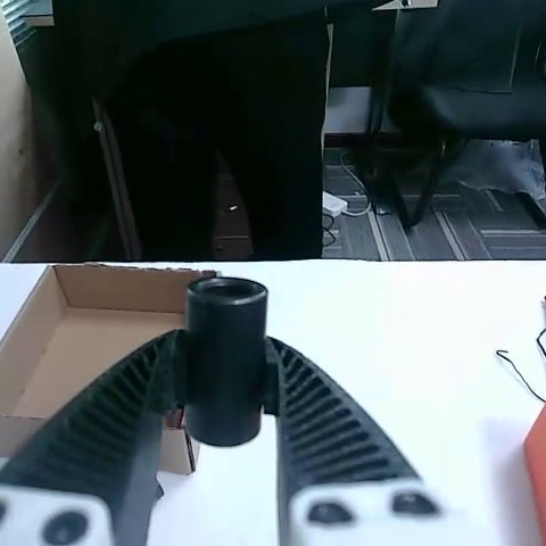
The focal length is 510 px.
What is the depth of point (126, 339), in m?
0.432
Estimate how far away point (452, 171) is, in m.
1.743
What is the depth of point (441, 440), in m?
0.350
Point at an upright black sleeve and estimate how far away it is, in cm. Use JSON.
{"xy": [226, 324], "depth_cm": 11.7}
